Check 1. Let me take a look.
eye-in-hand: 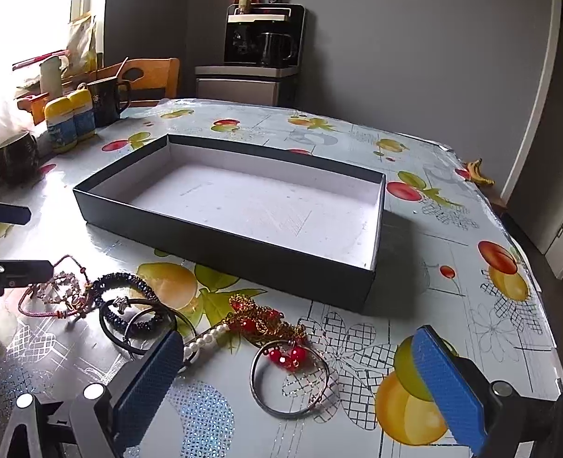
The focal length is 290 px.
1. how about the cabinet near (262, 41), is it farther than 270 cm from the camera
no
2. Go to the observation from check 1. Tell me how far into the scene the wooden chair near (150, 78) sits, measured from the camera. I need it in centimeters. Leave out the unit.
76.6
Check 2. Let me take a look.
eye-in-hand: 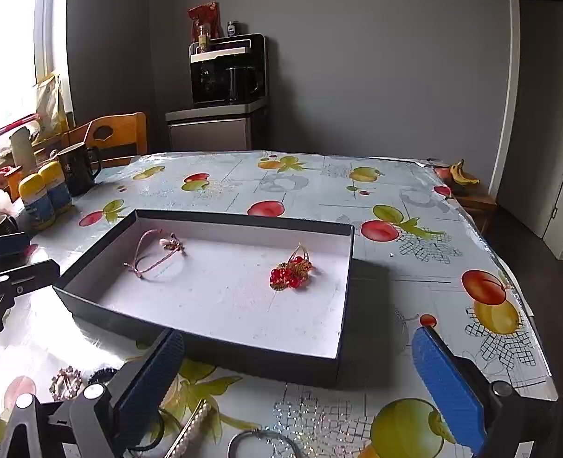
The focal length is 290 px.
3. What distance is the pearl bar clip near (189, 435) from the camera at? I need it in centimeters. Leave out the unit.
14.8
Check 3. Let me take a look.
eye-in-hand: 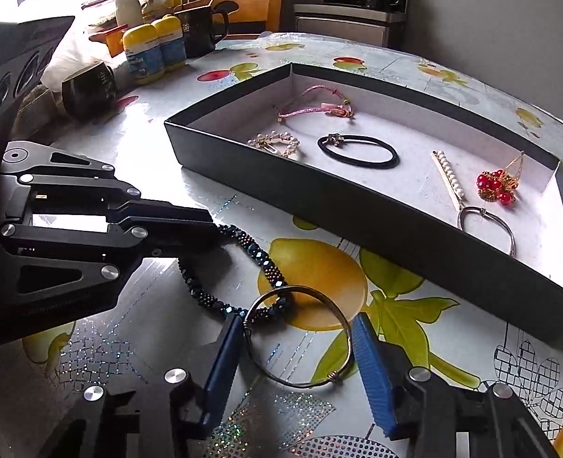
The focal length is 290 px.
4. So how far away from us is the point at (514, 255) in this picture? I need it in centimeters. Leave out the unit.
14.0
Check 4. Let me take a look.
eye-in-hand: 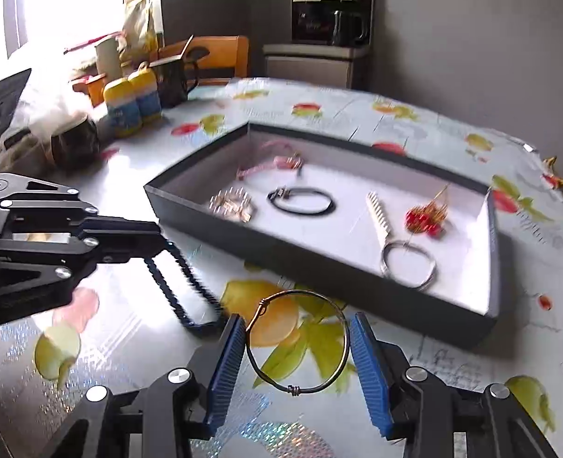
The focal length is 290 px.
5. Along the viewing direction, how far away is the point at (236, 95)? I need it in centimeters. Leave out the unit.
60.2
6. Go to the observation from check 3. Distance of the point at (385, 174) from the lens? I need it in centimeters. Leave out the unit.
19.4
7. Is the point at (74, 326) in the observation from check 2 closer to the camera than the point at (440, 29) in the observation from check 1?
yes
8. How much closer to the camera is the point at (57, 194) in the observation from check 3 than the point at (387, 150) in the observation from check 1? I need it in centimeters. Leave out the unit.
39.4
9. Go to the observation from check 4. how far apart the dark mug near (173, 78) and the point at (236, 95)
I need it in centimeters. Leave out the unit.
15.3
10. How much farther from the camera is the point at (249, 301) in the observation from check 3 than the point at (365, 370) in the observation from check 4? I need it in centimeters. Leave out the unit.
4.9
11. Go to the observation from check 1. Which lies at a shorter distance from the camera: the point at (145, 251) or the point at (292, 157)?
point at (145, 251)
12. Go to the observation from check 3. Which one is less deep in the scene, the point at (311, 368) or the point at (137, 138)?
point at (311, 368)
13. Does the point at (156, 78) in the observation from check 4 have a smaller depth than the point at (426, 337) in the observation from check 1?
no
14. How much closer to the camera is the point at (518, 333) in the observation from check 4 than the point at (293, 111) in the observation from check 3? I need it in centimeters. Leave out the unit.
11.9
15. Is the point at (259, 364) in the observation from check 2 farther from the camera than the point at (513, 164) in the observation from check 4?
no
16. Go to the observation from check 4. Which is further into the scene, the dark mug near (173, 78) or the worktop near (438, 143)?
dark mug
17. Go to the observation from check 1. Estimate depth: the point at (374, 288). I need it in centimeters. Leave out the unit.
21.5
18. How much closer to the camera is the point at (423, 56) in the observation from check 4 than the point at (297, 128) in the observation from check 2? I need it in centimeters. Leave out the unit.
37.4
